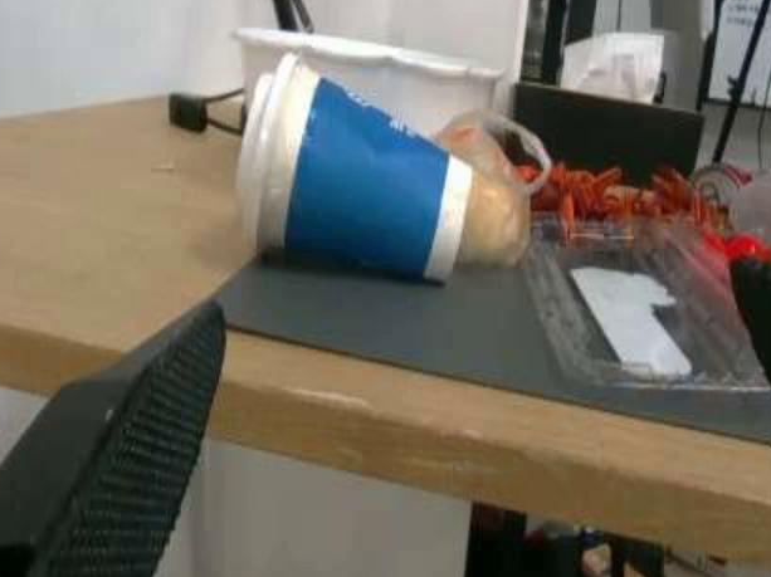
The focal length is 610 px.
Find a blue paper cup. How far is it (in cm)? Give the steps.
Position in the image: (341, 184)
Opposite edges: (243, 145), (469, 188)
Span in pixels = √((469 − 243)² + (188 − 145)²) = 230 px
True span ≈ 12.3 cm
Distance from the camera = focal length × true span ÷ span in pixels = 610 × 12.3 ÷ 230 = 32.6 cm
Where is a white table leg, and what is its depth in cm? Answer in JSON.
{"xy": [190, 538], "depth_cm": 93.4}
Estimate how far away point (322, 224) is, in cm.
32.9
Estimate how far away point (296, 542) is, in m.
1.02
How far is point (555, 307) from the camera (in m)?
0.33
